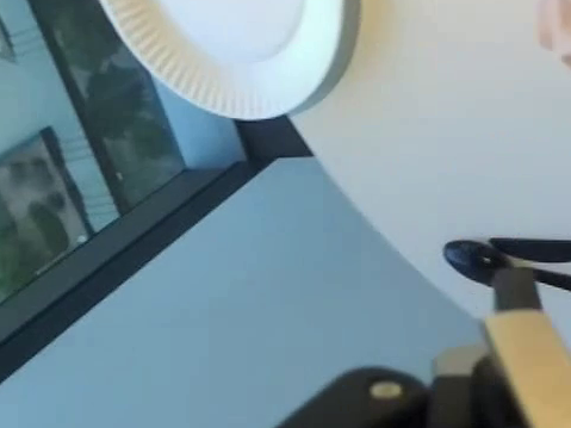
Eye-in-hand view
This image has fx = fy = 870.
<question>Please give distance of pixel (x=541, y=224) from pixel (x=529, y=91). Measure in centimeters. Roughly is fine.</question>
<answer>approximately 11 centimeters</answer>
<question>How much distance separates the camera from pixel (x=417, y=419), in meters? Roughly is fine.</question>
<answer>approximately 0.11 meters</answer>
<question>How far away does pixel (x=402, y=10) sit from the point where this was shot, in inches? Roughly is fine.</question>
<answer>approximately 23 inches</answer>
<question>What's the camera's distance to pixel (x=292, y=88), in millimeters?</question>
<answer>approximately 663 millimeters</answer>
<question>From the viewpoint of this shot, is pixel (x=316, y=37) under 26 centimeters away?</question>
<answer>no</answer>
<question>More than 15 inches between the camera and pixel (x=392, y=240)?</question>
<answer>yes</answer>
